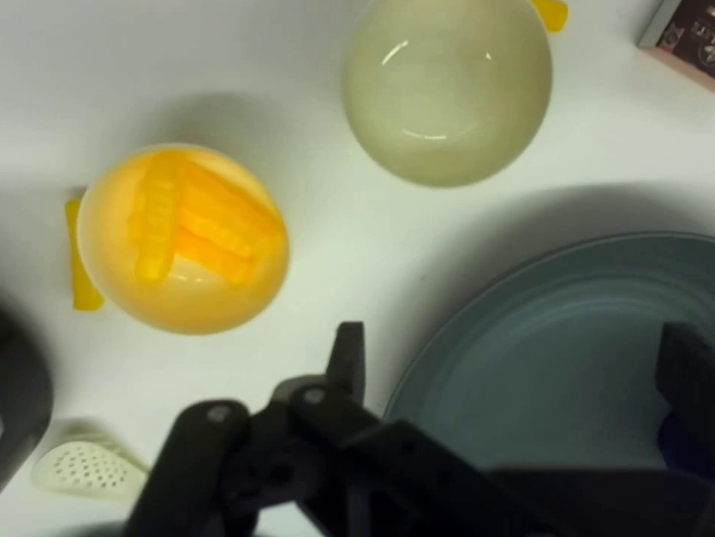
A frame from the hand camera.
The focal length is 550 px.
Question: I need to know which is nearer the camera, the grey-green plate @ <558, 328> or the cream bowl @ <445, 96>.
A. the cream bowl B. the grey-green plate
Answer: A.

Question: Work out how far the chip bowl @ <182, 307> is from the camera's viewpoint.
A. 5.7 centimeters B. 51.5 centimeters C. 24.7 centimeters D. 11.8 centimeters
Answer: C.

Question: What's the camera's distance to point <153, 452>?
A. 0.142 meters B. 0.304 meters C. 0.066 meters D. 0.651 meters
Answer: B.

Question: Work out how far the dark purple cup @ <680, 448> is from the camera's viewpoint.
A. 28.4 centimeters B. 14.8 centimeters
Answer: A.

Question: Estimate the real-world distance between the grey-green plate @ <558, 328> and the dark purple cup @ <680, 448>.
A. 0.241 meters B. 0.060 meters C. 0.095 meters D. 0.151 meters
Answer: C.

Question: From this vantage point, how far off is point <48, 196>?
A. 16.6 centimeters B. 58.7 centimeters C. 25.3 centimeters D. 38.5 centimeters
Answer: C.

